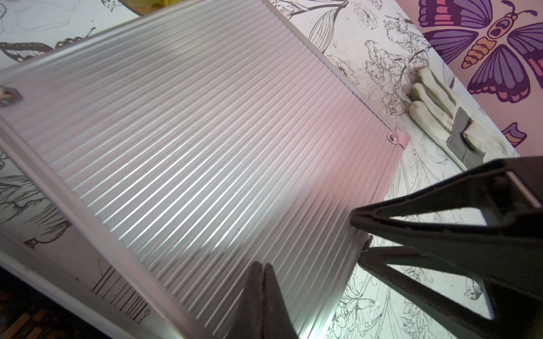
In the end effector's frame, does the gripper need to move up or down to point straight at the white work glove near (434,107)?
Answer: It's up in the gripper's frame.
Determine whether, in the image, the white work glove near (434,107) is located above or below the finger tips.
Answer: The white work glove near (434,107) appears above the finger tips in the image.
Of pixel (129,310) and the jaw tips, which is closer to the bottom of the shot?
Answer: Pixel (129,310) is nearer the bottom of the shot than the jaw tips.
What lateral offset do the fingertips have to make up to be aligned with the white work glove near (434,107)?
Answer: 28.4 cm to the right.
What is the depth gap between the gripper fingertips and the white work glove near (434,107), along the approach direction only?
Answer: That'd be 26.0 cm.
